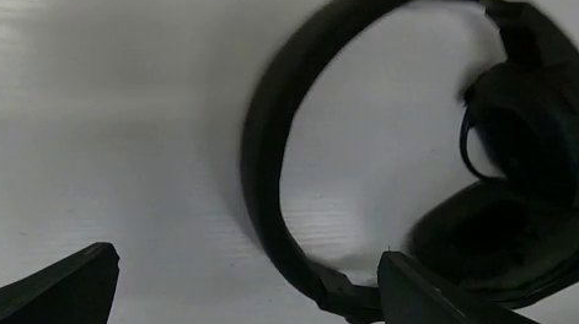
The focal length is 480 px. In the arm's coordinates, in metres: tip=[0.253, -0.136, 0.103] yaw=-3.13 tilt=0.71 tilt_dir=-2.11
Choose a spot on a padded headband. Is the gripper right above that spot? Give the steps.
Padded headband: at (532, 39)
Where the gripper would land: (178, 191)
Error right in the image ~ 0.153 m
Error up in the image ~ 0.068 m
Image right, in the arm's axes = (cos(yaw), sin(yaw)) = (cos(-3.13), sin(-3.13)) = (-1.000, -0.012)
Image up, in the arm's axes = (-sin(yaw), cos(yaw)) = (0.012, -1.000)
Move = error right * image right + error up * image up = 0.153 * (-1.000, -0.012) + 0.068 * (0.012, -1.000) = (-0.152, -0.070) m
Target = tip + move = (0.253, -0.136) + (-0.152, -0.070) = (0.101, -0.206) m
Distance to move = sqrt((-0.152)**2 + (-0.070)**2) = 0.167 m
Lined up (within 0.02 m)? 0.167 >= 0.02, so no
